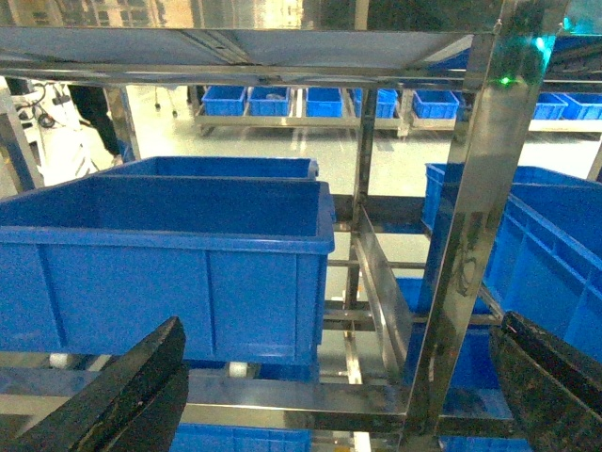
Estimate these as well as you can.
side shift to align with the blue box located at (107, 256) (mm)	left 233
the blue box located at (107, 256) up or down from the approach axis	down
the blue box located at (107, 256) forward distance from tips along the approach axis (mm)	280
